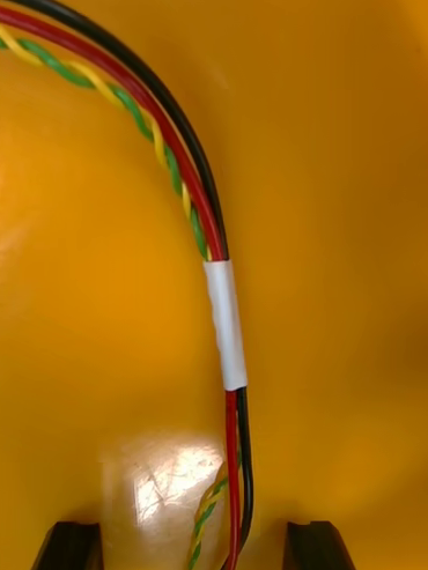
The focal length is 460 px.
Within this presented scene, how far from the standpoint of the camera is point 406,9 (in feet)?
0.219

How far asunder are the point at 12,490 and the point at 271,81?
0.298 feet

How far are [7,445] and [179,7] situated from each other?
8.2 cm

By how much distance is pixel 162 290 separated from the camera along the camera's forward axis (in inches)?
3.09

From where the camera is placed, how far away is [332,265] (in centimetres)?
8.0

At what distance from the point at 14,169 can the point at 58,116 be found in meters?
0.011

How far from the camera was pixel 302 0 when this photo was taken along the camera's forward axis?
6.6 centimetres

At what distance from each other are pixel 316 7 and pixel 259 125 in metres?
0.017

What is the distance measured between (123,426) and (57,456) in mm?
15

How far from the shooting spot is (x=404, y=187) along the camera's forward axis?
0.251ft

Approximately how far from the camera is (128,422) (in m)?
0.087

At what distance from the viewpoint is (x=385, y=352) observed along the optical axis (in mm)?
87

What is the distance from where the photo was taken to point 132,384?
0.084 m

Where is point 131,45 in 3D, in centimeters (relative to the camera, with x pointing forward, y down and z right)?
(6.5, -3.3, -1.2)

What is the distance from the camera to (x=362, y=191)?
0.250 ft

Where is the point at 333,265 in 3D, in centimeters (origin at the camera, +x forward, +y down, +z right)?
(8.0, -0.3, 2.1)

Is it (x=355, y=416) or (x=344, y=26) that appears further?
(x=355, y=416)

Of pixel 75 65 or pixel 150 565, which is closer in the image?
pixel 75 65

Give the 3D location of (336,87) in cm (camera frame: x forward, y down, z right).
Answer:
(7.0, -2.9, 1.8)

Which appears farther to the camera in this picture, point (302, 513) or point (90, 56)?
point (302, 513)

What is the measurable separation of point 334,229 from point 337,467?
5.2 cm
